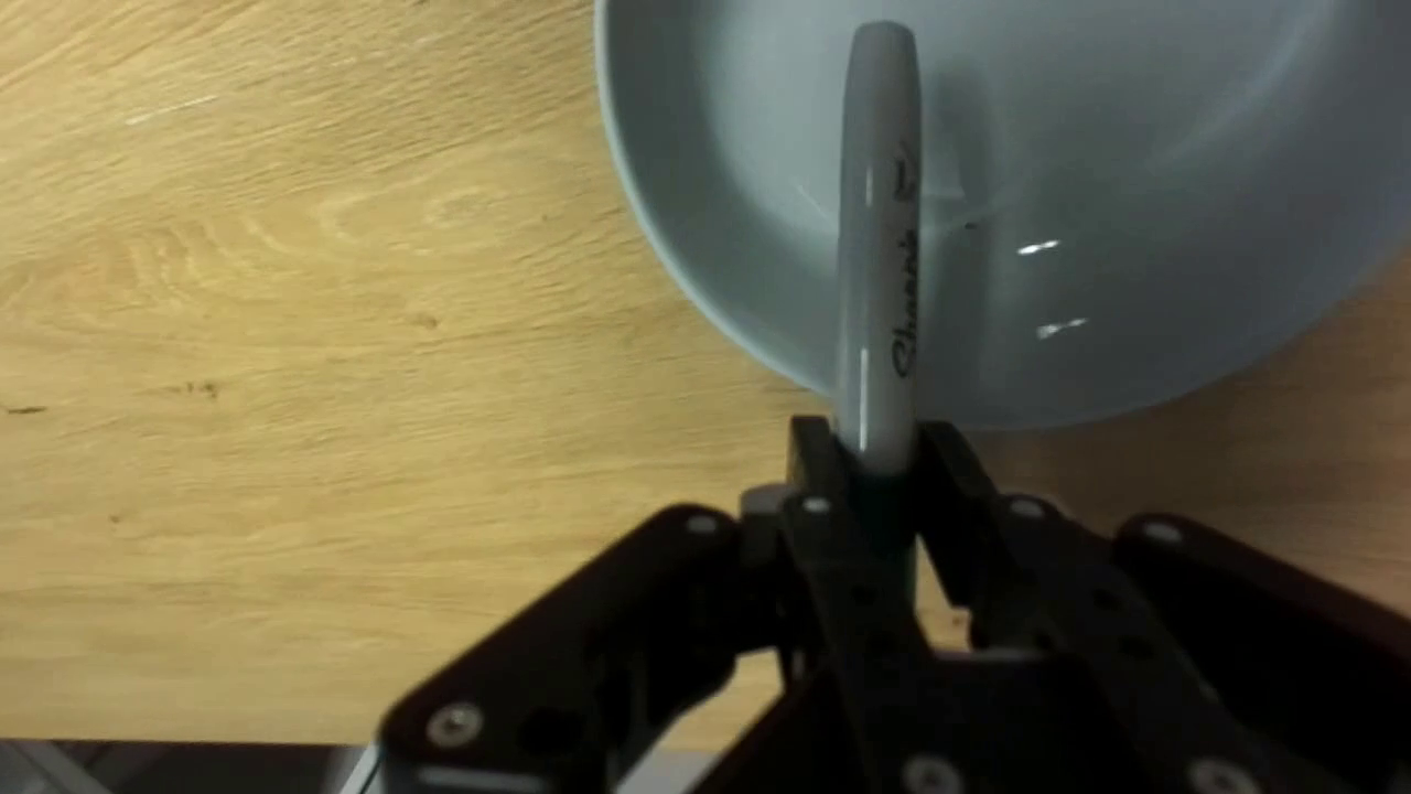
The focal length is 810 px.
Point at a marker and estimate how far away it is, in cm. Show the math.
Position in the image: (878, 243)
Edge pixels: (838, 249), (918, 250)
Apparent span = sqrt((918 - 838)^2 + (250 - 249)^2) = 80 px
Physical span ≈ 1.5 cm
Distance from the camera = focal length * physical span / apparent span = 810 * 1.5 / 80 = 15.2 cm
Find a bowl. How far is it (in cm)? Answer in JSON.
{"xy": [1102, 379], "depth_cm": 20.6}
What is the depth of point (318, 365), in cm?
34.3
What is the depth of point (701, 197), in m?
0.212
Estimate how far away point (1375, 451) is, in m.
0.269
